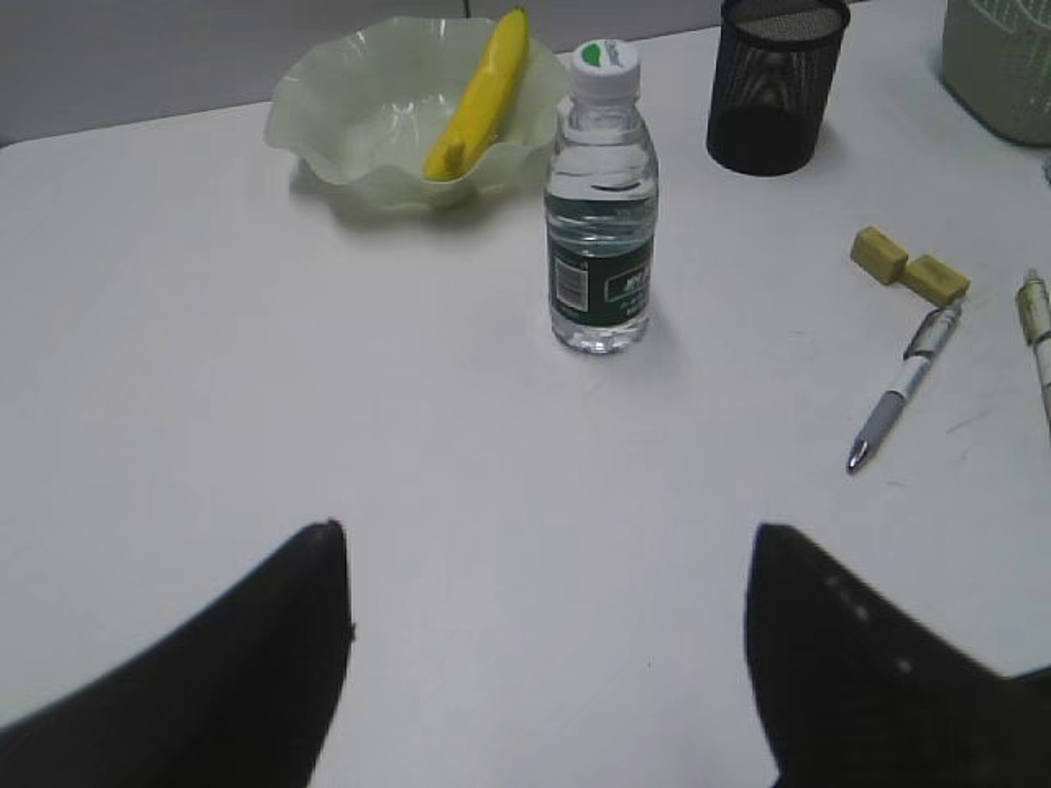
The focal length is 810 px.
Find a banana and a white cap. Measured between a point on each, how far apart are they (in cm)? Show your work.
Banana: at (472, 127), depth ≈ 55.5 cm
White cap: at (608, 69), depth ≈ 35.5 cm
Gap across the image ≈ 8.0 cm
Depth gap = 55.5 - 35.5 = 20.0 cm
Total distance = √(gap across the image² + depth gap²) = √(8.0² + 20.0²) = 21.5 cm
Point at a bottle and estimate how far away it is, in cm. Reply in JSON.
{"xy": [600, 196], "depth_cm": 38.8}
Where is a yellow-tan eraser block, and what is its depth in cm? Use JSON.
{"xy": [928, 278], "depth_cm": 47.6}
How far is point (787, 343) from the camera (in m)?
0.464
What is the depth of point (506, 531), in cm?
39.2
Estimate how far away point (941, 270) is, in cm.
47.7
